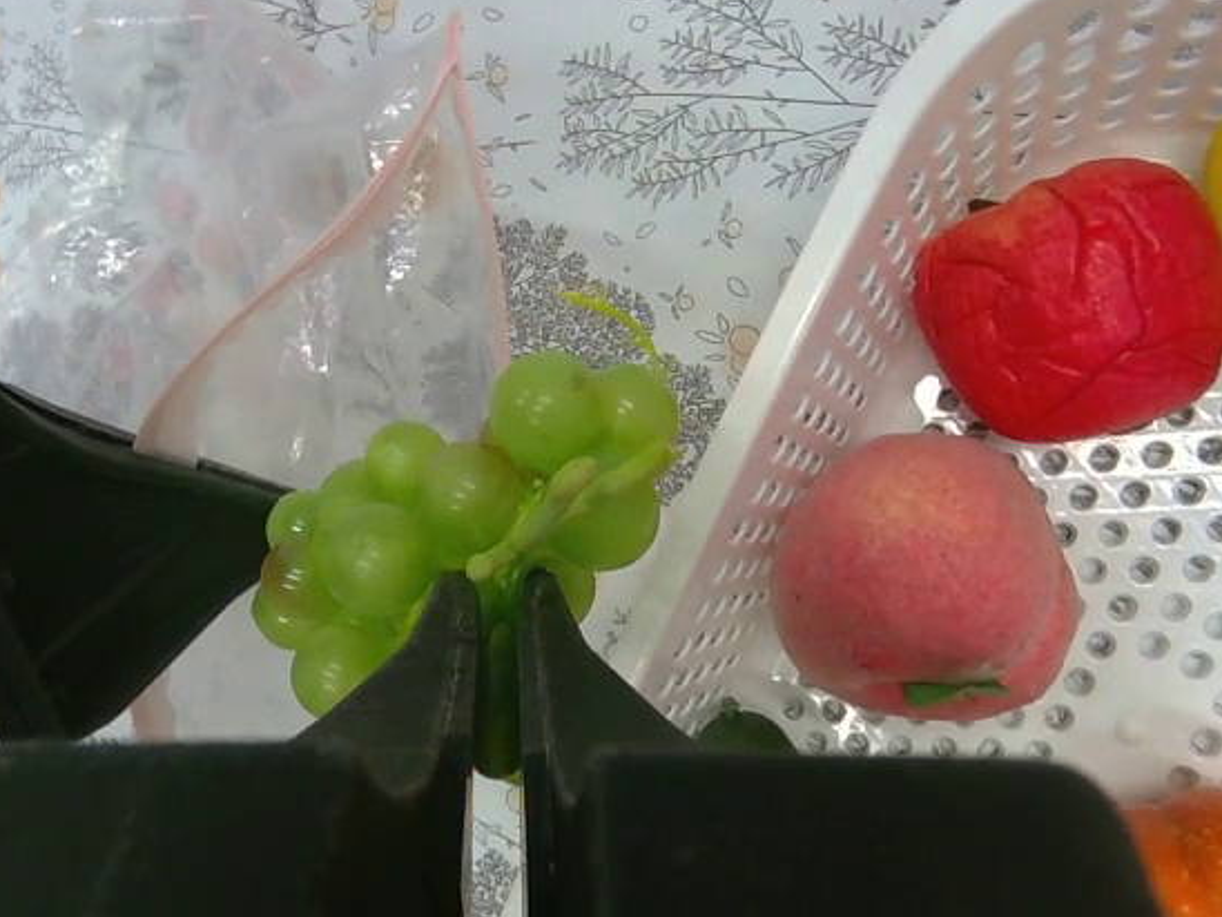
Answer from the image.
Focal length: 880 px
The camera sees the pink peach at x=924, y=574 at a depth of 19.6 centimetres.
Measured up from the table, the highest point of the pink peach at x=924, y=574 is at 7.7 centimetres.
